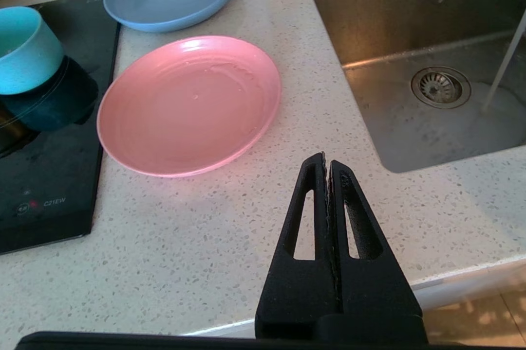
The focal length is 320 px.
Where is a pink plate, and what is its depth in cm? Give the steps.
Position in the image: (187, 112)
Endpoints: (102, 143), (277, 70)
Span in the image = √((277 − 102)² + (143 − 70)²) = 190 px
Real span ≈ 19.8 cm
Distance from the camera = focal length × real span ÷ span in the image = 320 × 19.8 ÷ 190 = 33.3 cm
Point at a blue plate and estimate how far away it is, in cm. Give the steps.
Position in the image: (148, 20)
Endpoints: (110, 16), (211, 16)
Span in the image = 211 − 110 = 101 px
Real span ≈ 13.4 cm
Distance from the camera = focal length × real span ÷ span in the image = 320 × 13.4 ÷ 101 = 42.5 cm
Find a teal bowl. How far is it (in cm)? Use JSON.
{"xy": [22, 52], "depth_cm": 35.5}
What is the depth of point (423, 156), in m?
0.549
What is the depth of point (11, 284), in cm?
28.2
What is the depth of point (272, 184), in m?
0.309
